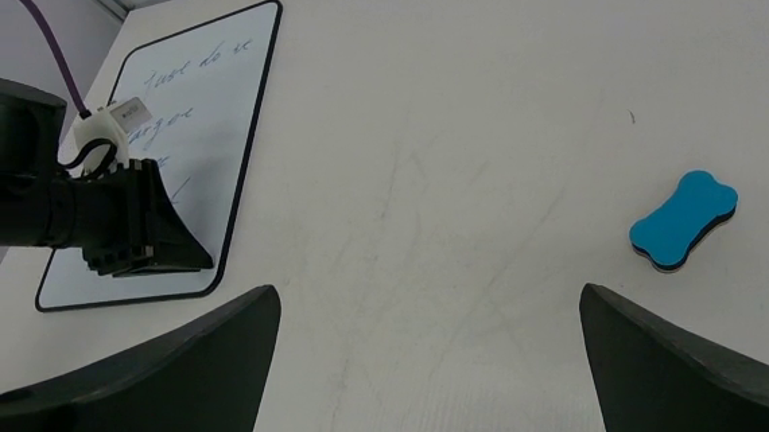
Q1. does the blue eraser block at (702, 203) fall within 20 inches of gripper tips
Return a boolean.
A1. True

